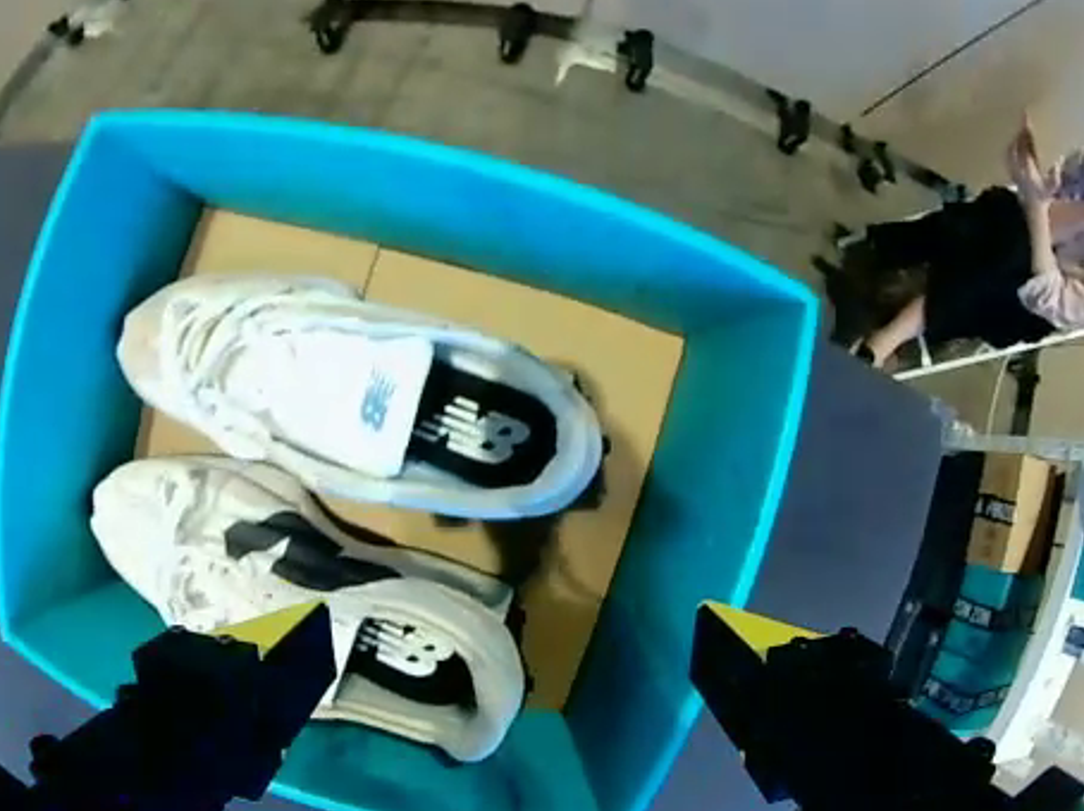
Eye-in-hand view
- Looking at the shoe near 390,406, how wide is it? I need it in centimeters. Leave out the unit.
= 8.4
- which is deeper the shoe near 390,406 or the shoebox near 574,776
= shoebox
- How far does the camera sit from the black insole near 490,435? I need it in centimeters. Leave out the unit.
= 27.0
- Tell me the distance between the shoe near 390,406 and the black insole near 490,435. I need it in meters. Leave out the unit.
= 0.077
